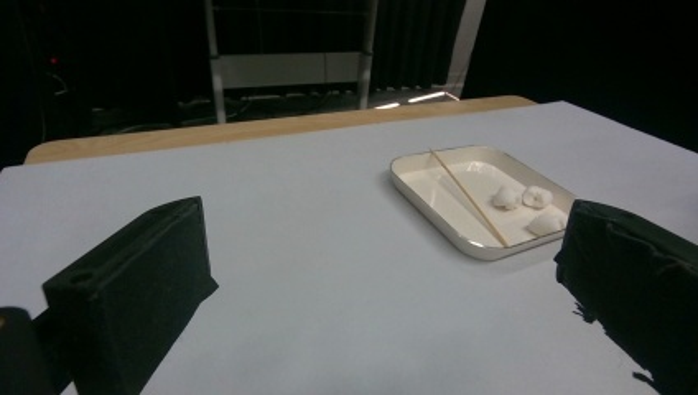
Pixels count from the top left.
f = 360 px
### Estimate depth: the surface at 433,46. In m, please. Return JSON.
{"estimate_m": 2.44}

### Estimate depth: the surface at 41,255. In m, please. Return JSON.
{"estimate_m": 0.25}

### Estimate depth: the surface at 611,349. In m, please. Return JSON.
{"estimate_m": 0.22}

